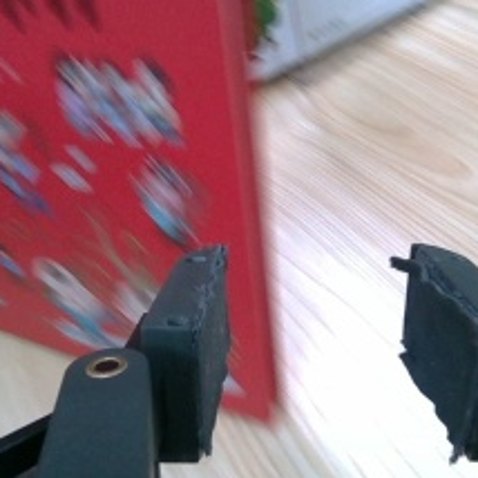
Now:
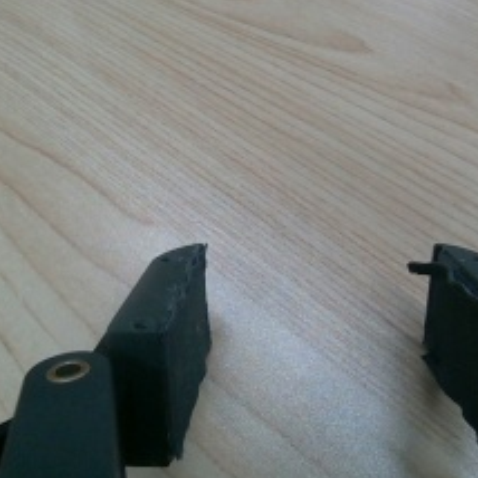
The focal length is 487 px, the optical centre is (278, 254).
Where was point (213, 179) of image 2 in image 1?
hidden
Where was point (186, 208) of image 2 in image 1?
hidden
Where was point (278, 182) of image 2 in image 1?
out of view
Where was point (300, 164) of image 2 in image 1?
out of view
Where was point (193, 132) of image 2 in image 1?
hidden
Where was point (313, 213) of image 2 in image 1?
out of view
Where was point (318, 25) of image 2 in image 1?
out of view
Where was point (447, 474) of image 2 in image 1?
out of view
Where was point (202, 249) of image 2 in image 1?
on the gripper
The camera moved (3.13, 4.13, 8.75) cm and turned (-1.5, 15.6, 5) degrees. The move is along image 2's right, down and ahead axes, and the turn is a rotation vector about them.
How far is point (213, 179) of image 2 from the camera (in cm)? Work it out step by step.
In image 1: hidden, so can't triangulate
Depth by eye ~ 13.3 cm
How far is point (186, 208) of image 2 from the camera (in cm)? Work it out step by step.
In image 1: hidden, so can't triangulate
Depth by eye ~ 12.8 cm
